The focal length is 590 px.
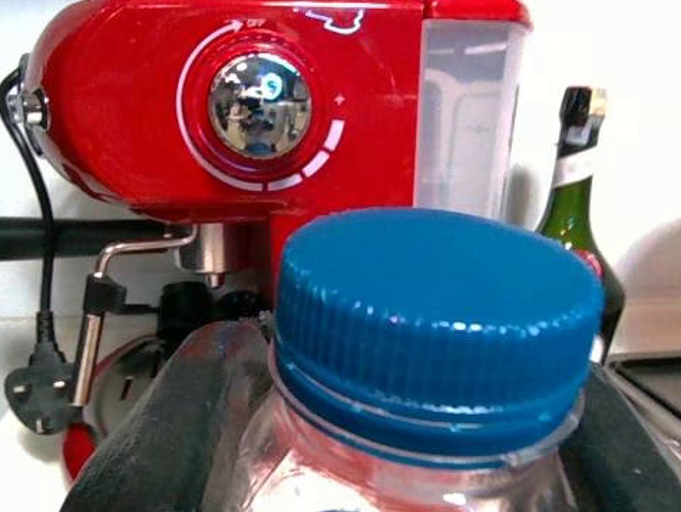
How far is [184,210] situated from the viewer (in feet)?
0.921

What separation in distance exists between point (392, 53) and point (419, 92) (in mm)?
22

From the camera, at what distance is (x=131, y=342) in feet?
1.460

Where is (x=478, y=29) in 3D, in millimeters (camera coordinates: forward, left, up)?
(283, -65, 107)

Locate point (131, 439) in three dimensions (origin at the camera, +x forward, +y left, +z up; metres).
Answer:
(0.063, 0.023, -0.020)

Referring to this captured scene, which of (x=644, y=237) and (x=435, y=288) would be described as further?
(x=644, y=237)

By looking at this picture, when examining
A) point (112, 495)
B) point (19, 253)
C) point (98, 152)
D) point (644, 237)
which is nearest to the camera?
point (112, 495)

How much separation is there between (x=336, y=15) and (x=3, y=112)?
0.214 m

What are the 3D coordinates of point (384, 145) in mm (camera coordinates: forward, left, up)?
(281, -21, 52)

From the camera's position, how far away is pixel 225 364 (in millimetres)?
74

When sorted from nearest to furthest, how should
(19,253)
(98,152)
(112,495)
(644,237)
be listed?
(112,495) → (98,152) → (19,253) → (644,237)

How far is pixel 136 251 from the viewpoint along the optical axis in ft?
1.050

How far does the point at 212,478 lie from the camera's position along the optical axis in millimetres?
60

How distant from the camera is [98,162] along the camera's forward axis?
0.258 m

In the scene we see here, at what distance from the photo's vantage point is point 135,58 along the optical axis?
253mm

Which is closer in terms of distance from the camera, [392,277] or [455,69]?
[392,277]

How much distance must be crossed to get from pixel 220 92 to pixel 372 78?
7.0 centimetres

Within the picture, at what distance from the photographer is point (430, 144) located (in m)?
0.292

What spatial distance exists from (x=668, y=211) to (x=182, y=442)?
58.6cm

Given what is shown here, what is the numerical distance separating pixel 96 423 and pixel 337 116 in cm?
23.5

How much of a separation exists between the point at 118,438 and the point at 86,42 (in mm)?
236

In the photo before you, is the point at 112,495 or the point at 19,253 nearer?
the point at 112,495

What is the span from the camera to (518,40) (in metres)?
0.293
